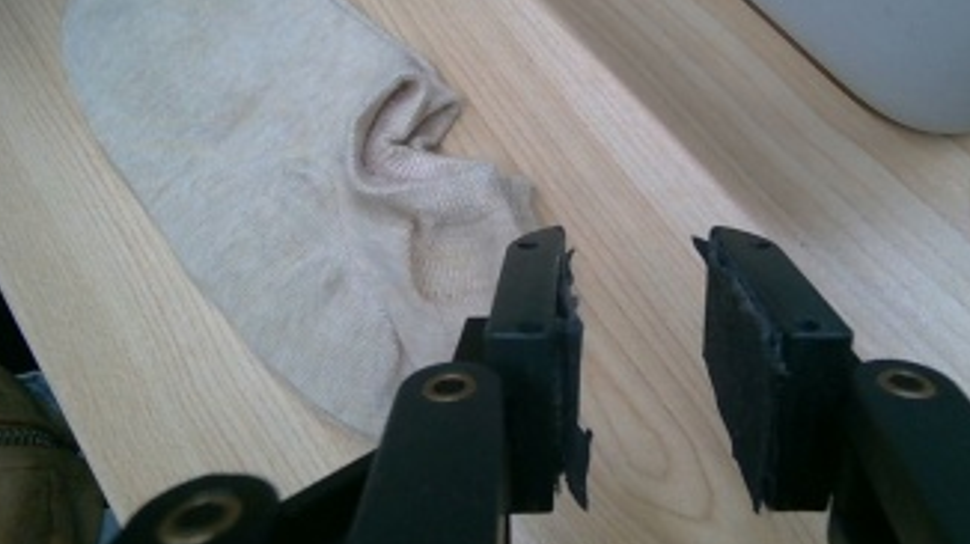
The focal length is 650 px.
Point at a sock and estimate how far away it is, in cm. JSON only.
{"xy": [269, 114], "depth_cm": 19.3}
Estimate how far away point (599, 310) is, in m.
0.17
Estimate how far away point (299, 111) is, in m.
0.19
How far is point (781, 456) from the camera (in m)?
0.07
